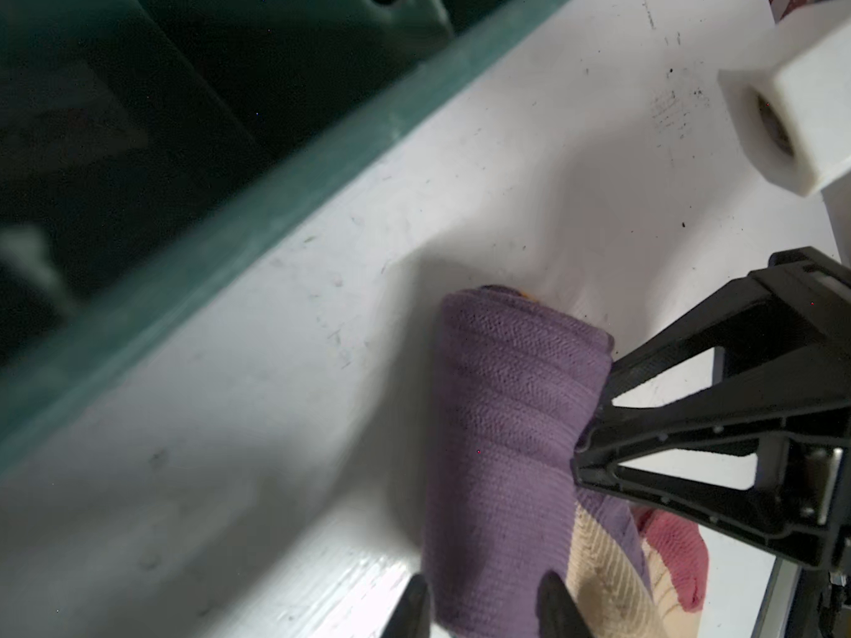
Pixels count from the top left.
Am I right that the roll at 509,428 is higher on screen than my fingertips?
yes
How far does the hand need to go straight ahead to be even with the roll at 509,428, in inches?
1.3
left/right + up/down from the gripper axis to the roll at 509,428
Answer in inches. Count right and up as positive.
0.3, 0.8
